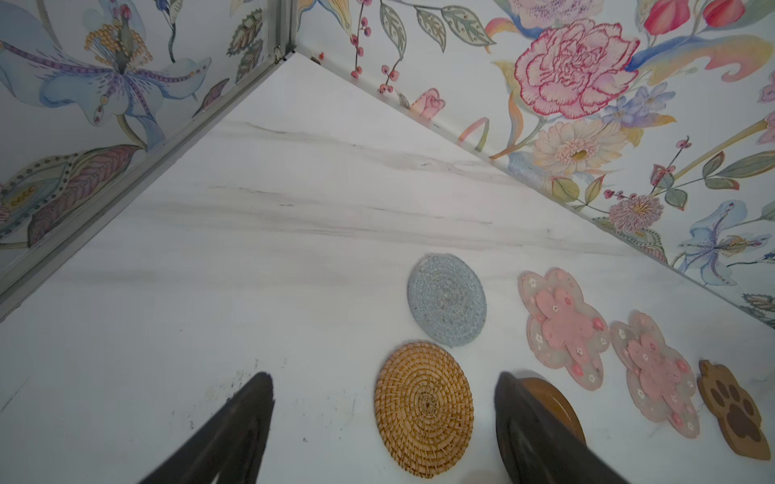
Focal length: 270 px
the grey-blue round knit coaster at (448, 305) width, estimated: 105 mm
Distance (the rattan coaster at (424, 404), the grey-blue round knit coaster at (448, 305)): 104 mm
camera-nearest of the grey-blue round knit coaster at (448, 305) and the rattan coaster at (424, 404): the rattan coaster
